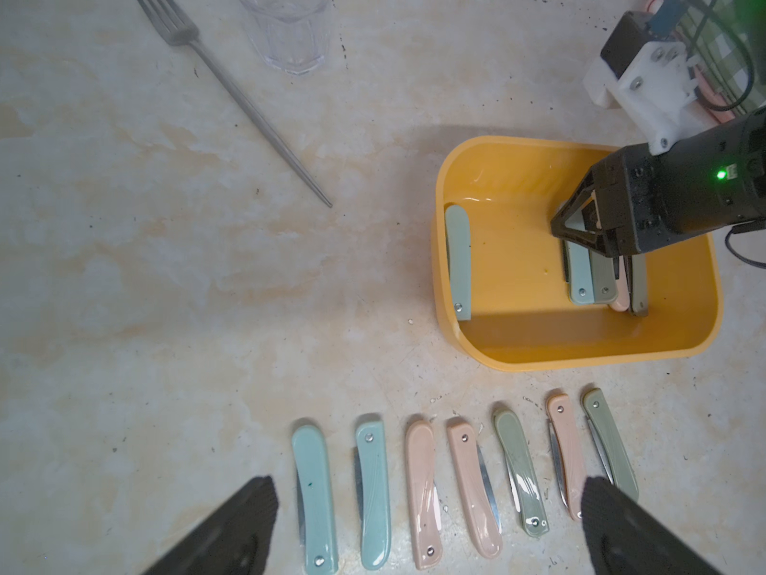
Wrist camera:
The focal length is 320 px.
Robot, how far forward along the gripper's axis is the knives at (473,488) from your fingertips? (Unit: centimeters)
Approximately 10.0 cm.
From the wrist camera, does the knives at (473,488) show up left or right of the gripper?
Right.
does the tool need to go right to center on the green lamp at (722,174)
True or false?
True.
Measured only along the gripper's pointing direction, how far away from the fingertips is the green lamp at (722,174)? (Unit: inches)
Approximately 4.4 in.
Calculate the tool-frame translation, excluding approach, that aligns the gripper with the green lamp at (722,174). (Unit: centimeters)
Right 16.0 cm, up 6.6 cm.
